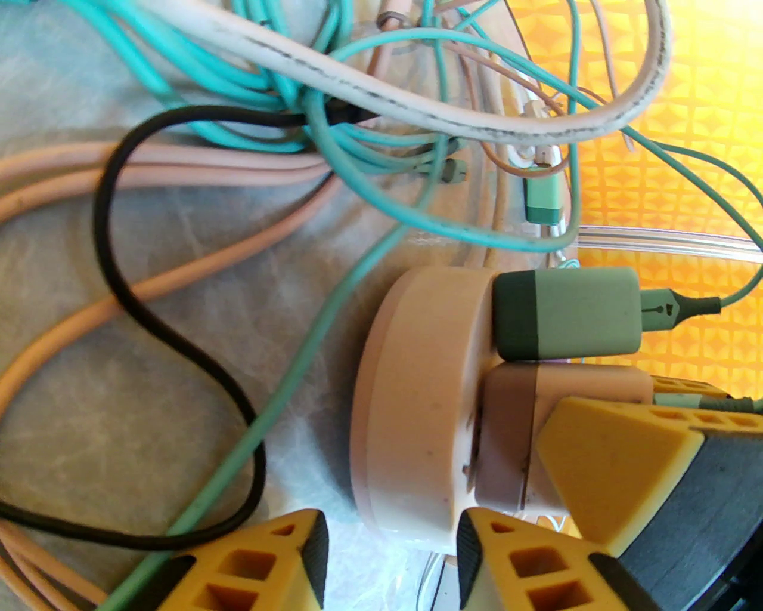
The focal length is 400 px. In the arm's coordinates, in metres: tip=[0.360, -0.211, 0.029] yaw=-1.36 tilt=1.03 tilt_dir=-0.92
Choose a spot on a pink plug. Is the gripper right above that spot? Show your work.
Pink plug: pixel (513, 442)
Where the gripper would land: (359, 504)
Gap right in the image ≈ 0.025 m
Gap up in the image ≈ 0.014 m
Image right, in the arm's axes = (cos(yaw), sin(yaw)) = (cos(-1.36), sin(-1.36)) = (0.209, -0.978)
Image up, in the arm's axes = (-sin(yaw), cos(yaw)) = (0.978, 0.209)
Move = gap right × image right + gap up × image up = 0.025 × (0.209, -0.978) + 0.014 × (0.978, 0.209) = (0.019, -0.022) m
New position = tip + move = (0.360, -0.211) + (0.019, -0.022) = (0.379, -0.233) m
Distance to move = √(0.019² + (-0.022)²) = 0.029 m
Lined up (within 0.02 m)? 0.029 ≥ 0.02, so no
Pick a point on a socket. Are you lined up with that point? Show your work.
Socket: pixel (418, 406)
Where the gripper would land: (359, 504)
Gap right in the image ≈ 0.009 m
Gap up in the image ≈ 0.026 m
Image right, in the arm's axes = (cos(yaw), sin(yaw)) = (cos(-1.36), sin(-1.36)) = (0.209, -0.978)
Image up, in the arm's axes = (-sin(yaw), cos(yaw)) = (0.978, 0.209)
Move = gap right × image right + gap up × image up = 0.009 × (0.209, -0.978) + 0.026 × (0.978, 0.209) = (0.027, -0.003) m
New position = tip + move = (0.360, -0.211) + (0.027, -0.003) = (0.387, -0.214) m
Distance to move = √(0.027² + (-0.003)²) = 0.027 m
Lined up (within 0.02 m)? 0.027 ≥ 0.02, so no
